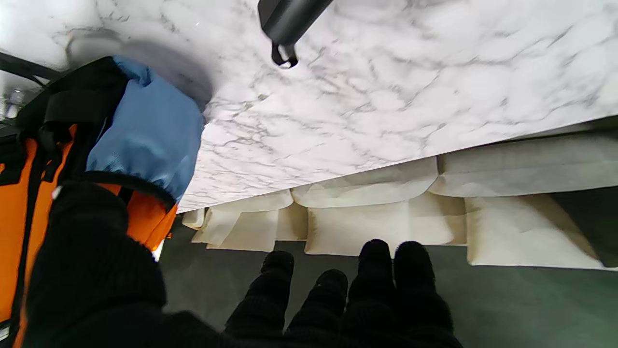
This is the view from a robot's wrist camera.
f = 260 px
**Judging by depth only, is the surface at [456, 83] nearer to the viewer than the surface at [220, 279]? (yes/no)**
Yes

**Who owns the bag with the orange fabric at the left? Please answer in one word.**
Unknown

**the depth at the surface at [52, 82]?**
27.6 centimetres

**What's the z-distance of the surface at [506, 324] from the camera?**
50.5 centimetres

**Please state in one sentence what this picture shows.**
The picture shows an orange, black and blue bag on a white marble-patterned surface, with cream-coloured objects lined up beside the surface and black finger-like shapes in the foreground.

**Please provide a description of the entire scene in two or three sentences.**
A white surface with grey marble-like veining fills the upper part of the view, with an orange and black bag bearing a blue section at the left. Below the surface is a row of cream-coloured, cushion-like objects above a dark grey-green area. Black finger-like shapes extend from the bottom edge, and part of a black object appears at the top.

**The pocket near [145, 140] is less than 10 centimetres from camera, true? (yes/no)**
No

